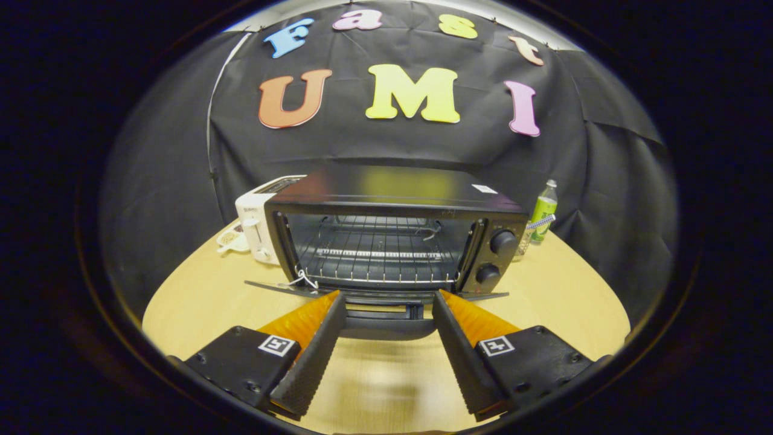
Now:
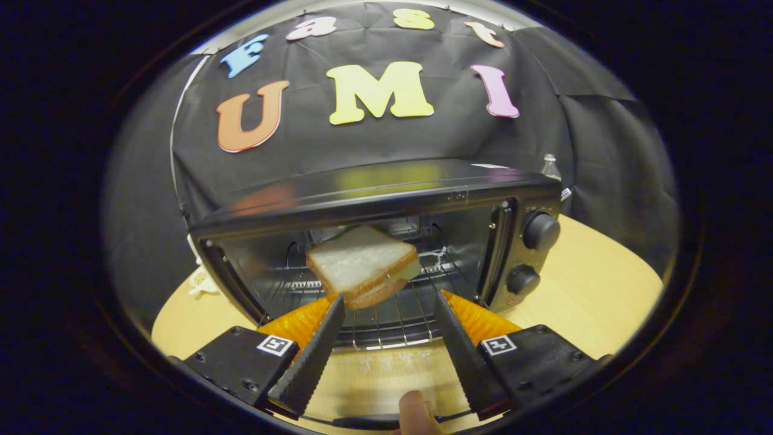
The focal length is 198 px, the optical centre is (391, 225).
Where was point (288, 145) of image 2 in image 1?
[324, 131]
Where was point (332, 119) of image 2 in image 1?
[367, 113]
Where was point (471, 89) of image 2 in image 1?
[499, 104]
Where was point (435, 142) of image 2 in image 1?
[455, 148]
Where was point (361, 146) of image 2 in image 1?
[390, 142]
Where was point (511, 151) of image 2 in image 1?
[524, 168]
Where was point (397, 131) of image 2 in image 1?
[424, 133]
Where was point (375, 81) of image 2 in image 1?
[412, 83]
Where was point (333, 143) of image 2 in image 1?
[365, 134]
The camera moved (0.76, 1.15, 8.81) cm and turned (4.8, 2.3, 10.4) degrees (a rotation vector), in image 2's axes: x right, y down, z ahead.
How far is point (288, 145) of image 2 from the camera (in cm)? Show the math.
Same point in image 1: (324, 131)
Lens distortion: too large to triangulate
Estimated depth ≈ 51.9 cm
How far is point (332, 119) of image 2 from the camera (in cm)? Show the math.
Same point in image 1: (367, 113)
Lens distortion: too large to triangulate
Estimated depth ≈ 52.0 cm
